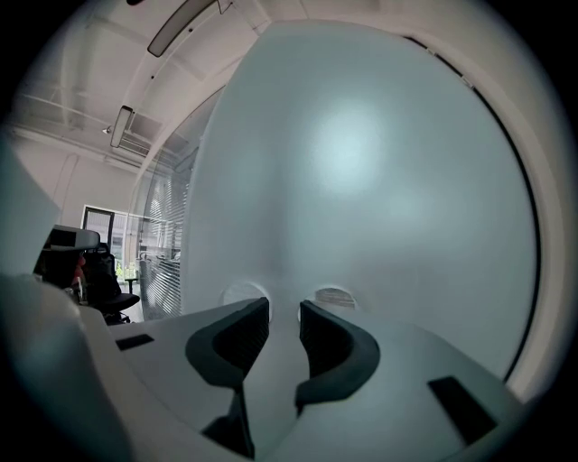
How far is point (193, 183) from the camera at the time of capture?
1.911 ft

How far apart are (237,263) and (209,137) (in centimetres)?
71.5

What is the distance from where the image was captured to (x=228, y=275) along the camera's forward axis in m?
0.437

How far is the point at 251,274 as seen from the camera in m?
0.400

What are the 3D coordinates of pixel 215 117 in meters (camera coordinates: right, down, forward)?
(-0.452, -0.705, 0.632)

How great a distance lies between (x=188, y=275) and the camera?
1.705ft

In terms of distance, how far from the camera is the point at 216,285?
1.491 ft

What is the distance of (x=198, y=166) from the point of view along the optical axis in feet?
1.943

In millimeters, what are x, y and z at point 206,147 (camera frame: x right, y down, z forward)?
(-444, -456, 600)

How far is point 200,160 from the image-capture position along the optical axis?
59.6cm

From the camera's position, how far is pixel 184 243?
0.548 m

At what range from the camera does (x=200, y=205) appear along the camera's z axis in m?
0.552

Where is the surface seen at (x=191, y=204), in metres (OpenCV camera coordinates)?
(-0.469, -0.132, 0.566)
